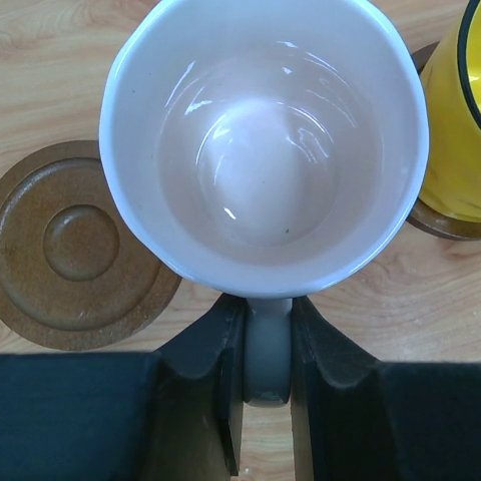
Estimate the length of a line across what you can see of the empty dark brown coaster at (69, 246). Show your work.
True size ≈ 10.6 cm
Edge pixels: (10, 171), (116, 342)
Size in the image = sqrt((116 - 10)^2 + (342 - 171)^2) = 201 px
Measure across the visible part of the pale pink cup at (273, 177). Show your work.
True size ≈ 8.3 cm
Edge pixels: (111, 69), (381, 249)
Size in the image = sqrt((381 - 111)^2 + (249 - 69)^2) = 324 px
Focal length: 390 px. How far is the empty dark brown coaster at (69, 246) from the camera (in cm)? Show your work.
Depth = focal length * true size / size in the image = 390 * 10.6 / 201 = 20.6 cm
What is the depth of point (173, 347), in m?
0.085
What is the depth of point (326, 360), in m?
0.078
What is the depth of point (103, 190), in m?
0.205
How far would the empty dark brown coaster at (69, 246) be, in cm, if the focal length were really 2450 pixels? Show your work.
Depth = focal length * true size / size in the image = 2450 * 10.6 / 201 = 129.2 cm
